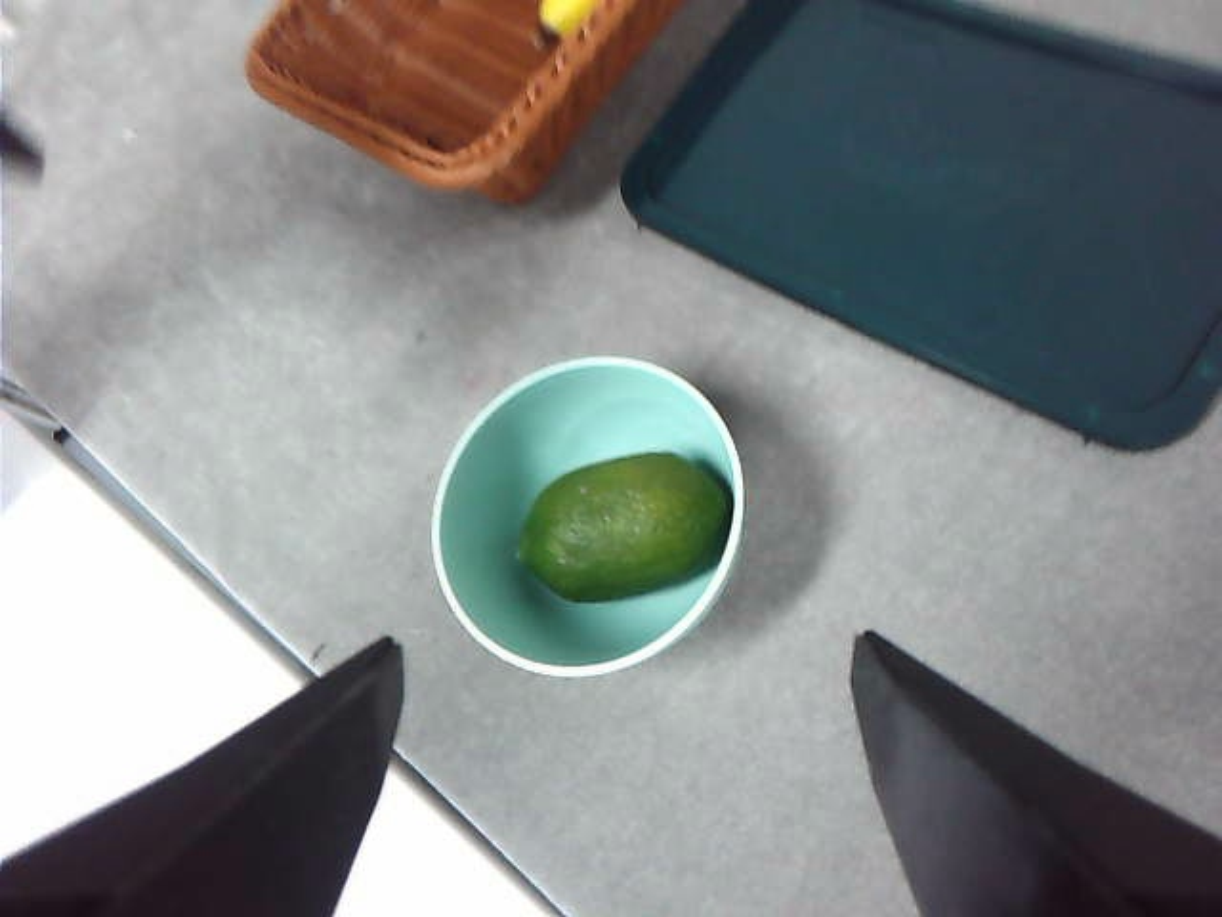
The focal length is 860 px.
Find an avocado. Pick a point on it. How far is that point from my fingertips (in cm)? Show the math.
Where the fingertips would meet: pixel (633, 662), depth: about 12.3 cm
Avocado: pixel (625, 526), depth: about 30.9 cm
Forward = object depth - fingertip depth = 30.9 - 12.3 = 18.6 cm
Right of the fingertips: about -0.1 cm
Down from the fingertips: about -0.4 cm
Total distance = sqrt(forward^2 + right^2 + down^2) = sqrt(18.6^2 + (-0.1)^2 + (-0.4)^2) = 18.6 cm
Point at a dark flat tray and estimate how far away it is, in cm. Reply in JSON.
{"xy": [957, 191], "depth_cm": 36.5}
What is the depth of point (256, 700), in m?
0.39
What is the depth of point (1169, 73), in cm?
35.1
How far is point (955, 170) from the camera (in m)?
0.37
